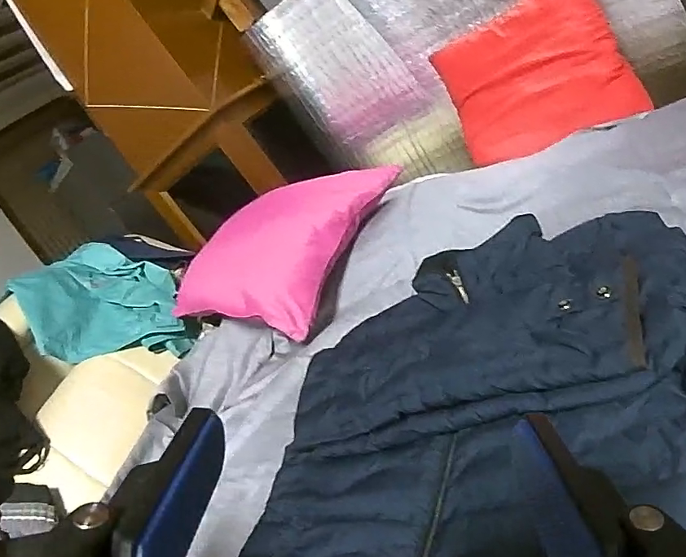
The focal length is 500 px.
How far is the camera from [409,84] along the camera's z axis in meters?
1.19

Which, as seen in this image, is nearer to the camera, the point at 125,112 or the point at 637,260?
the point at 637,260

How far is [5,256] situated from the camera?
11.975 feet

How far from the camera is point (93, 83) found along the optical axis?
1.24 m

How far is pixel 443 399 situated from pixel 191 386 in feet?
2.15

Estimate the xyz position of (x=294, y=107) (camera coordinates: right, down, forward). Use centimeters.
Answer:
(-13.6, -47.4, 132.9)

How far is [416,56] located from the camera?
1140mm

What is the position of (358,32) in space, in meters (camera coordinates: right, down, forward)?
(0.035, -0.613, 1.142)

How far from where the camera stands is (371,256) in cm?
91.1

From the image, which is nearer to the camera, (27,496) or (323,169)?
(27,496)

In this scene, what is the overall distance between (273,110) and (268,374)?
31.01 inches

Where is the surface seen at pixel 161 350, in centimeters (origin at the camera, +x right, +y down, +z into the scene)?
(-40.1, 15.8, 105.1)

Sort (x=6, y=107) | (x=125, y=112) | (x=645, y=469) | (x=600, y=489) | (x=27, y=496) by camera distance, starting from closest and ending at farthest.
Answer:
(x=600, y=489), (x=645, y=469), (x=27, y=496), (x=125, y=112), (x=6, y=107)

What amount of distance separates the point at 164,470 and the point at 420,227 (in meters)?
0.82

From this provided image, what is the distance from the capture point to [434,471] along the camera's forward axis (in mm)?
445

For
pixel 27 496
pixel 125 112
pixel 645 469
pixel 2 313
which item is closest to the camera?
pixel 645 469

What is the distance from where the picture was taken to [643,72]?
3.064 ft

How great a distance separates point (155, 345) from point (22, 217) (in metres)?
3.81

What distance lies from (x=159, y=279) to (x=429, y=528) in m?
0.97

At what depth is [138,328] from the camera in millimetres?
1052

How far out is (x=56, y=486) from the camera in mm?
774

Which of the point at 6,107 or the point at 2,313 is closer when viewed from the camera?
the point at 2,313

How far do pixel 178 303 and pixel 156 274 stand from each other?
7.71 inches
